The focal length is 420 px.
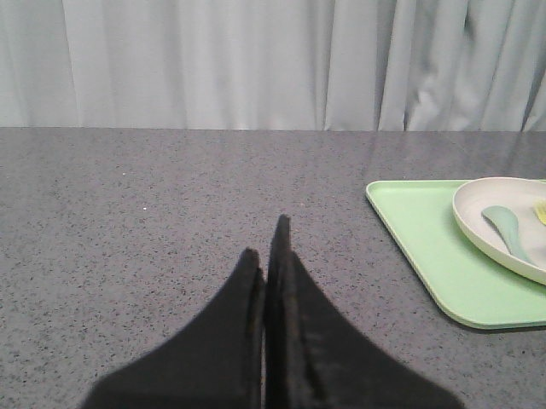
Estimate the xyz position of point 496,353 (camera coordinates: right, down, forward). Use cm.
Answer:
(18.5, 14.0, 35.2)

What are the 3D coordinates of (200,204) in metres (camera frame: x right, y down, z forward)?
(-0.095, 0.024, 0.537)

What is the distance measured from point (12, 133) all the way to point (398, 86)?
0.685m

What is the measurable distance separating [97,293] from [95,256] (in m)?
0.058

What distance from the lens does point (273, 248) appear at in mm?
132

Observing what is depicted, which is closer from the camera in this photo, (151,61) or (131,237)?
(131,237)

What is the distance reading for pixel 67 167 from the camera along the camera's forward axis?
608 mm

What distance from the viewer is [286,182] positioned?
0.604 metres

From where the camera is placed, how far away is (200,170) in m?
0.624

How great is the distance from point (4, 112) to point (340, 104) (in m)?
0.590

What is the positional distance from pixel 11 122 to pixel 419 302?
0.712 metres

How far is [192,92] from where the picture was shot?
0.745 metres

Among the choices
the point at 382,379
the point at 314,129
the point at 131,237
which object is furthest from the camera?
the point at 314,129

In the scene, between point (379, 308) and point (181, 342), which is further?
point (379, 308)

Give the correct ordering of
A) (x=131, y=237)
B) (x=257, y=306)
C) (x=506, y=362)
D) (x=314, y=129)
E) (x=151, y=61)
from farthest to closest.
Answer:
(x=314, y=129), (x=151, y=61), (x=131, y=237), (x=506, y=362), (x=257, y=306)

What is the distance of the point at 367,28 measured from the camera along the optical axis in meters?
0.725

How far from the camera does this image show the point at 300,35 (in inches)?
28.46

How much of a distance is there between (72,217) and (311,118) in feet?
1.521

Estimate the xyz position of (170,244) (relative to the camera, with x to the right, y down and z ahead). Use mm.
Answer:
(-113, 65, 457)

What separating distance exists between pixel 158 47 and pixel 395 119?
0.460 meters

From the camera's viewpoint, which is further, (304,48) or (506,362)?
(304,48)

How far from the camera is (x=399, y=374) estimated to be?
65 millimetres

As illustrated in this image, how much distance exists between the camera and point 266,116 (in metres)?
0.785
